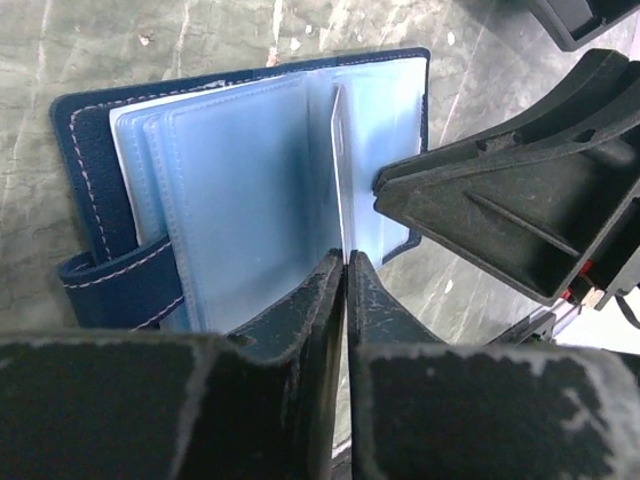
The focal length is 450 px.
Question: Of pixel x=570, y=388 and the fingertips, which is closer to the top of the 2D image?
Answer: the fingertips

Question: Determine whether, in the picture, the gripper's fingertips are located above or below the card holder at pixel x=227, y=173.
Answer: below

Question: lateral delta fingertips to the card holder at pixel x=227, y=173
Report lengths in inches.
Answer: 1.7 in to the left

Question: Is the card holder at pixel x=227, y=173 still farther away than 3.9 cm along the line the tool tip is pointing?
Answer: no

